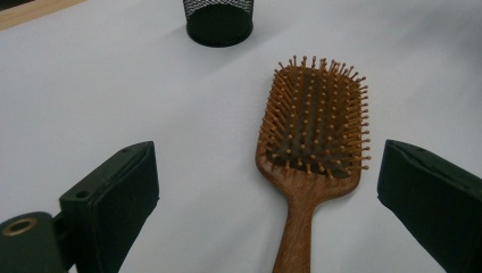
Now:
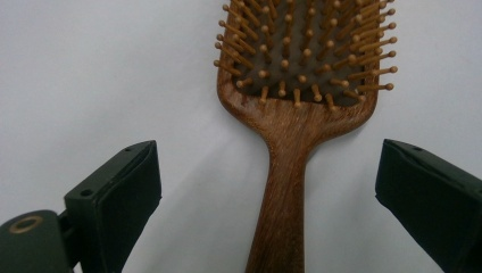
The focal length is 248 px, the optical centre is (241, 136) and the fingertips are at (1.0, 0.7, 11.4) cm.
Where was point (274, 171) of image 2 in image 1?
[291, 215]
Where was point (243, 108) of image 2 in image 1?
[272, 172]
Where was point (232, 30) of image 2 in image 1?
[268, 123]
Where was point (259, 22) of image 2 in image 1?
[286, 121]
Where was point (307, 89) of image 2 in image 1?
[314, 164]
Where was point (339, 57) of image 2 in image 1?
[335, 147]
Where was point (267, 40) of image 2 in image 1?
[291, 132]
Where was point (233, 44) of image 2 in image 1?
[268, 132]
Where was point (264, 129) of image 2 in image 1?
[285, 187]
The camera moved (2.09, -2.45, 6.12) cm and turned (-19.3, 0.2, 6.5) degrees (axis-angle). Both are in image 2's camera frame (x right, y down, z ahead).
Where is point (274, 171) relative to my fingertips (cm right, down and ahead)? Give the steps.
Same point in image 1: (291, 215)
Lens distortion: small
Without the rotation = (291, 215) rotated by (19.3, -0.2, -6.5) degrees = (292, 123)
Shift in y = 123 - 171 = -48 px
Pixels from centre = 123 - 136 = -13 px
Depth = (focal length * move down - pixels from centre * move ahead) / shift = (248 * (-2.45) - (-13) * 6.12) / (-48) = (-607.6 - (-79.56)) / (-48) = -528.04 / (-48) = 11.0 cm
Right of the camera = (x - centre x) * depth / focal length = (274 - 241) * 11.0 / 248 = 1.5 cm
Down from the camera = (y - centre y) * depth / focal length = (171 - 136) * 11.0 / 248 = 1.6 cm
Offset = (right, down, depth) - fingertips = (1.5, 1.6, 11.0) - (1.0, 0.7, 11.4) = (0.5, 0.9, -0.4) cm
Between the fingers? yes
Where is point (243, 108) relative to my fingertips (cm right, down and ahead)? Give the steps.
Same point in image 1: (272, 172)
Lens distortion: small
Without the rotation = (272, 172) rotated by (19.3, -0.2, -6.5) degrees = (271, 84)
Shift in x = 271 - 243 = 28 px
Pixels from centre = 271 - 241 = 30 px
Depth = (focal length * move right - pixels from centre * move ahead) / shift = (248 * 2.09 - 30 * 6.12) / 28 = (518.32 - 183.6) / 28 = 334.72 / 28 = 12.0 cm
Right of the camera = (x - centre x) * depth / focal length = (243 - 241) * 12.0 / 248 = 0.1 cm
Down from the camera = (y - centre y) * depth / focal length = (108 - 136) * 12.0 / 248 = -1.4 cm
Offset = (right, down, depth) - fingertips = (0.1, -1.4, 12.0) - (1.0, 0.7, 11.4) = (-0.9, -2.1, 0.6) cm
Between the fingers? no
